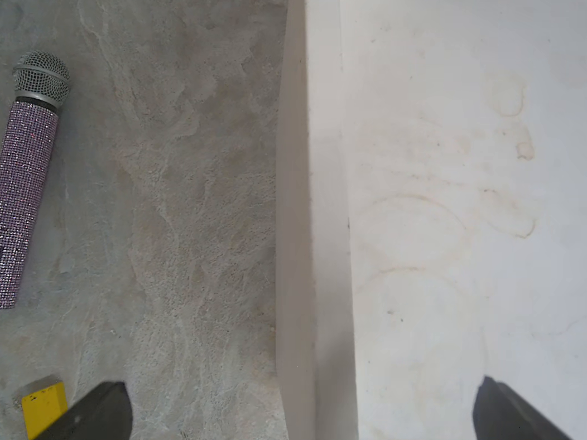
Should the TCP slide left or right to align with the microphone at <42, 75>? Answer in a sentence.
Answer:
To reach the microphone at <42, 75>, the hand has to go left.
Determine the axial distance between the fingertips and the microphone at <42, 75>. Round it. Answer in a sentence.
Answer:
The along-axis distance from the fingertips to the microphone at <42, 75> works out to 12 inches.
